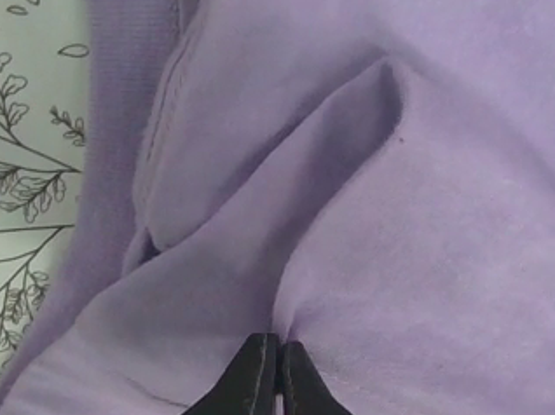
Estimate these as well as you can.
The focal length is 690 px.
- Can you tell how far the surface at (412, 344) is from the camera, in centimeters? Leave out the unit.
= 17.6
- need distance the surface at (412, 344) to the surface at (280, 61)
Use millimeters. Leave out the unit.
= 81
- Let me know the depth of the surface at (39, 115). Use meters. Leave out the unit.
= 0.147
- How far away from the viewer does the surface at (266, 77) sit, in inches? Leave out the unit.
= 5.6
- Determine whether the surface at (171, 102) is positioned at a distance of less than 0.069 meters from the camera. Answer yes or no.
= No
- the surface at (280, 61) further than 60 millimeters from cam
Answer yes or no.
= Yes
